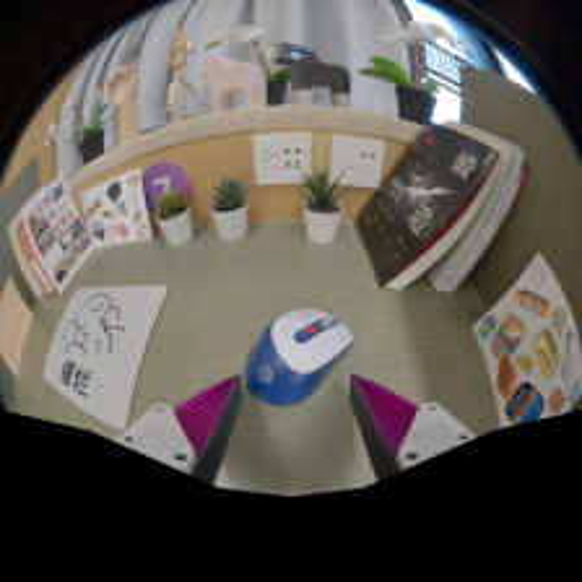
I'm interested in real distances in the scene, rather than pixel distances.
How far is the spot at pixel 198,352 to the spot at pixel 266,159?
The real-world distance between the spot at pixel 198,352 and the spot at pixel 266,159 is approximately 28.8 cm.

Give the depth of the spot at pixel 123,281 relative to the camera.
The distance between the lens and the spot at pixel 123,281 is 30.3 cm.

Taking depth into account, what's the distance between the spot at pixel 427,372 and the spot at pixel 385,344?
The distance from the spot at pixel 427,372 to the spot at pixel 385,344 is 5.9 cm.

